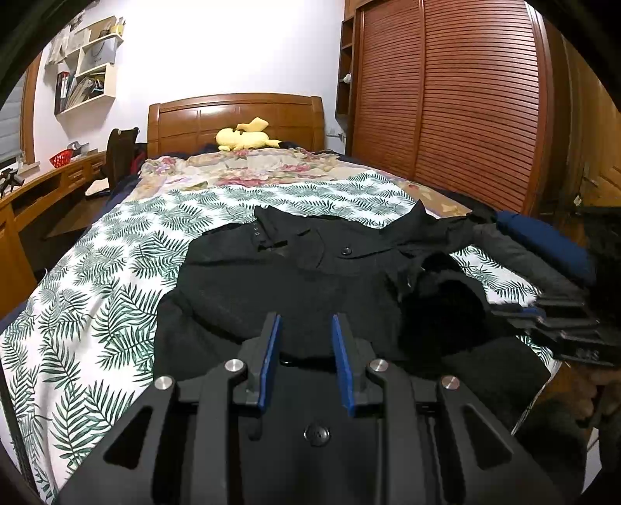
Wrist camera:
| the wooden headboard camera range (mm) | 1536 |
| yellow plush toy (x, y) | (x=244, y=136) |
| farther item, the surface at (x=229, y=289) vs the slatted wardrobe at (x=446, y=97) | slatted wardrobe at (x=446, y=97) |
